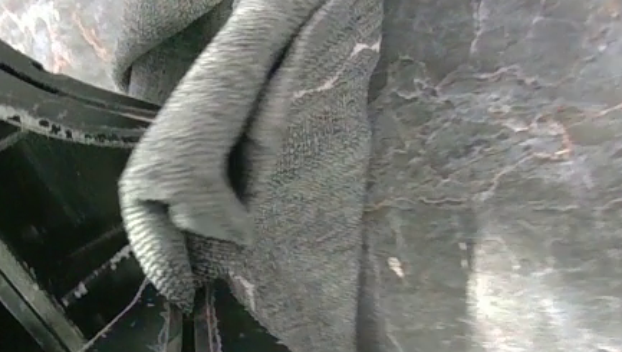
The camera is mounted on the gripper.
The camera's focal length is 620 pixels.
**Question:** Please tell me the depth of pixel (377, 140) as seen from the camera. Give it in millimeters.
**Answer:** About 176 millimeters

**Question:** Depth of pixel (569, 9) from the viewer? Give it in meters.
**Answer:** About 0.145 meters

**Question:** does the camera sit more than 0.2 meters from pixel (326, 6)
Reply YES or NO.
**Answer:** NO

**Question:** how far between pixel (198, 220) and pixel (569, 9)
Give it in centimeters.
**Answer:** About 9.2 centimeters

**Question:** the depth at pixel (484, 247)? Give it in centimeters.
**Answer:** About 16.7 centimeters

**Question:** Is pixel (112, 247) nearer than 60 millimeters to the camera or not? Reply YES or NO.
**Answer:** NO

